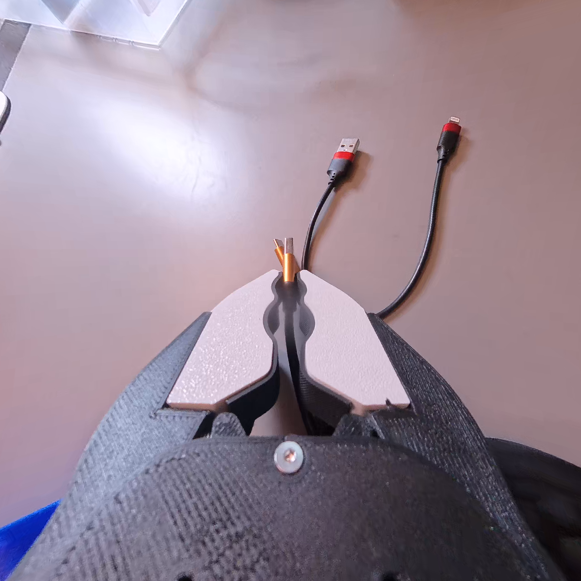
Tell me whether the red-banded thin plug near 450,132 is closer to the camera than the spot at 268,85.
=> Yes
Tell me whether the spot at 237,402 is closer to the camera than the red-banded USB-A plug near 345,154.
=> Yes
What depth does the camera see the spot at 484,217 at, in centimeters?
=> ~14.7 cm
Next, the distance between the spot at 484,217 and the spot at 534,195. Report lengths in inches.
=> ~1.2 in
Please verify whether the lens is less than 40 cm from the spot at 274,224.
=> Yes
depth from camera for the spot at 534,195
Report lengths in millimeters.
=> ~145 mm
